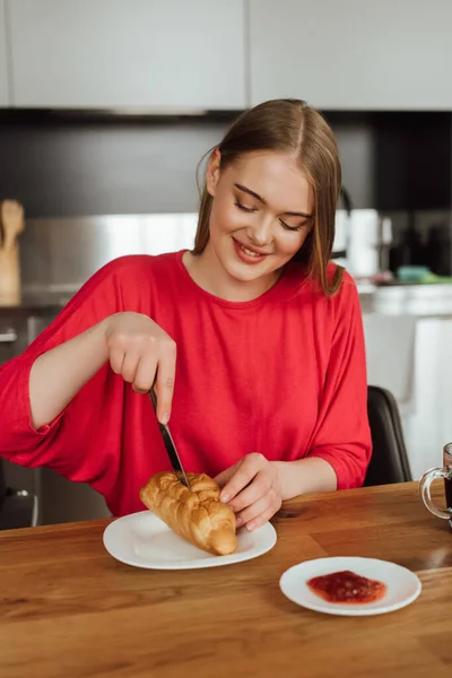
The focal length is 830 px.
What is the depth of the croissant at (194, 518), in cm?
99.9
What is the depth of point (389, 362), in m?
2.912
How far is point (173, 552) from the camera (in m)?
0.983
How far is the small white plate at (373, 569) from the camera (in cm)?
85.0
